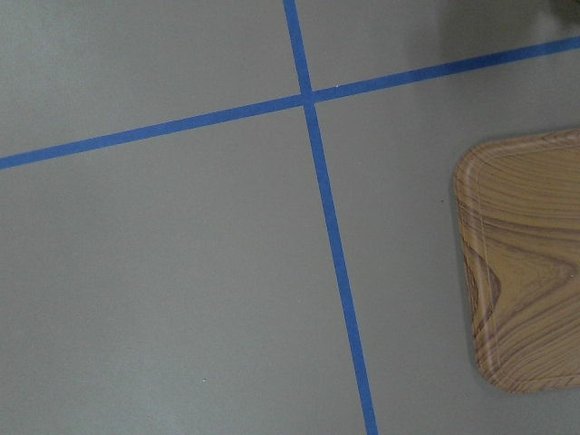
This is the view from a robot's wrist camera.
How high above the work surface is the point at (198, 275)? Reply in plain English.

Its height is 0.0 centimetres.

